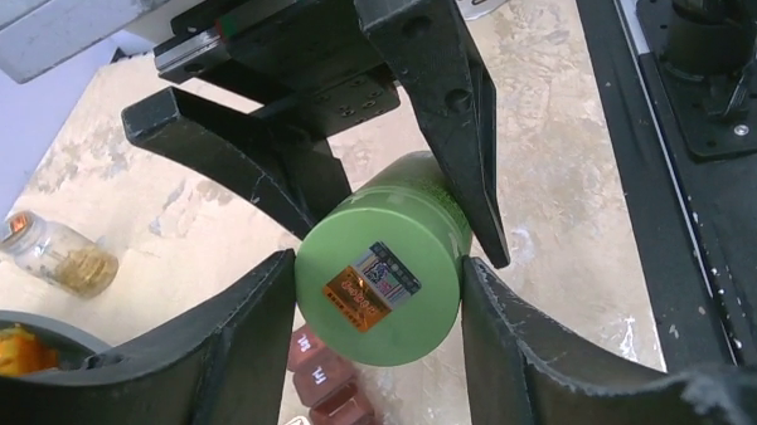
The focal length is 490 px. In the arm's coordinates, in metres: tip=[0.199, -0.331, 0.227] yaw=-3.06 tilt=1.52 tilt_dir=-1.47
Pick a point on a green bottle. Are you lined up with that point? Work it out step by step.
Green bottle: at (379, 264)
Spot straight below the gripper: (378, 270)
Offset right in the image: about 0.004 m
Offset up in the image: about -0.004 m
Image right, in the arm's axes = (cos(yaw), sin(yaw)) = (cos(-3.06), sin(-3.06)) = (-0.997, -0.082)
Image up, in the arm's axes = (-sin(yaw), cos(yaw)) = (0.082, -0.997)
Move = offset right * image right + offset up * image up = 0.004 * (-0.997, -0.082) + (-0.004) * (0.082, -0.997) = (-0.004, 0.004) m
Target = tip + move = (0.199, -0.331) + (-0.004, 0.004) = (0.195, -0.327) m
Distance to move = sqrt((-0.004)^2 + 0.004^2) = 0.006 m
Lined up (within 0.02 m)? 0.006 < 0.02, so yes
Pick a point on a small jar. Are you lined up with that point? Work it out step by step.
Small jar: at (49, 249)
Spot straight below the gripper: (378, 270)
Offset right in the image: about -0.370 m
Offset up in the image: about 0.157 m
Image right, in the arm's axes = (cos(yaw), sin(yaw)) = (cos(-3.06), sin(-3.06)) = (-0.997, -0.082)
Image up, in the arm's axes = (-sin(yaw), cos(yaw)) = (0.082, -0.997)
Move = offset right * image right + offset up * image up = -0.370 * (-0.997, -0.082) + 0.157 * (0.082, -0.997) = (0.382, -0.126) m
Target = tip + move = (0.199, -0.331) + (0.382, -0.126) = (0.581, -0.457) m
Distance to move = sqrt(0.382^2 + (-0.126)^2) = 0.402 m
Lined up (within 0.02 m)? 0.402 >= 0.02, so no
